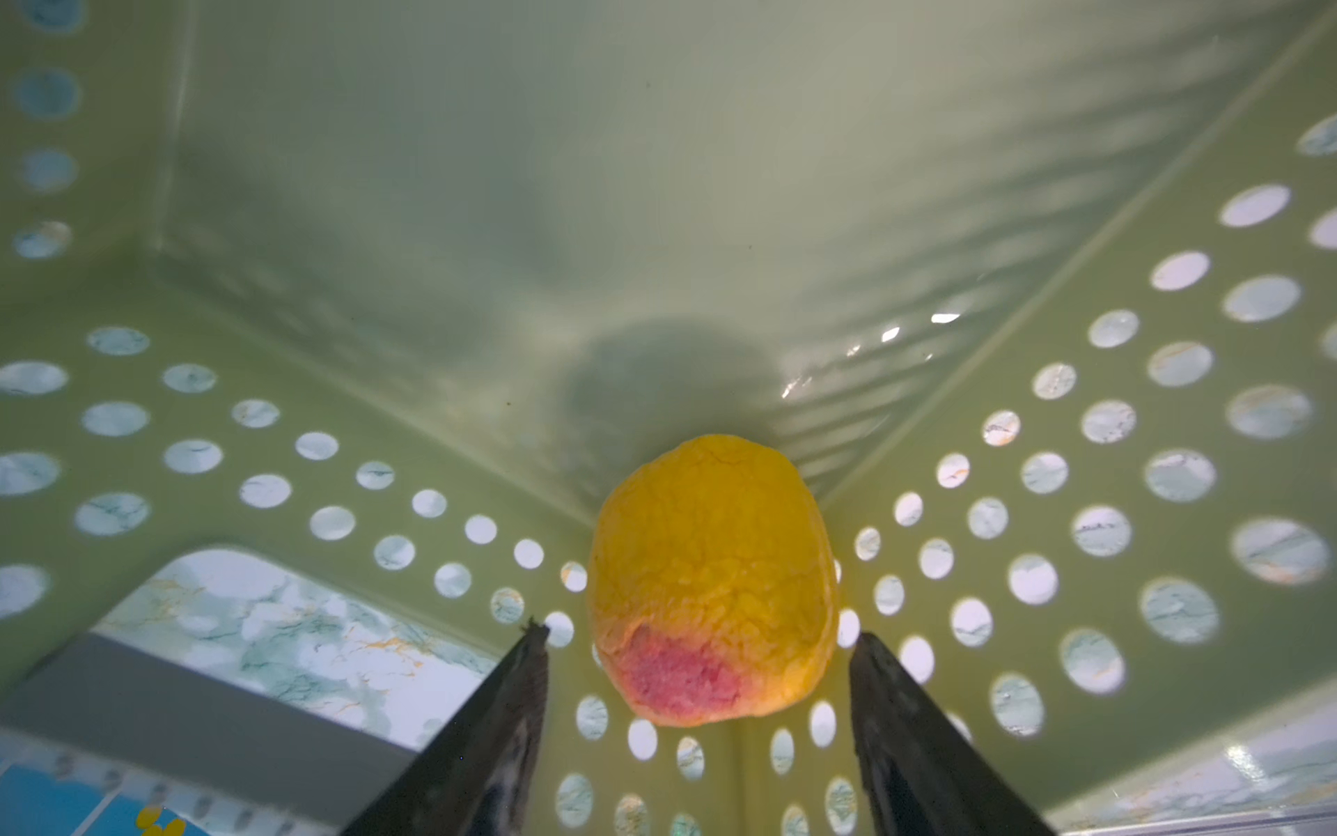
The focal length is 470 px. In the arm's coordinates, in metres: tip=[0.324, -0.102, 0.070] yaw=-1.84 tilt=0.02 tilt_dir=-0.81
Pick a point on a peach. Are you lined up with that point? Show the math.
Peach: pixel (712, 579)
Where the gripper would land: (689, 606)
Error right in the picture ≈ 0.005 m
Error up in the picture ≈ 0.004 m
Picture right, in the arm's axes = (cos(yaw), sin(yaw)) = (cos(-1.84), sin(-1.84)) = (-0.266, -0.964)
Picture up, in the arm's axes = (-sin(yaw), cos(yaw)) = (0.964, -0.266)
Move = error right × picture right + error up × picture up = 0.005 × (-0.266, -0.964) + 0.004 × (0.964, -0.266) = (0.003, -0.006) m
New position = tip + move = (0.324, -0.102) + (0.003, -0.006) = (0.327, -0.108) m
Length of the move = √(0.003² + (-0.006)²) = 0.007 m
Lined up (within 0.02 m)? 0.007 < 0.02, so yes
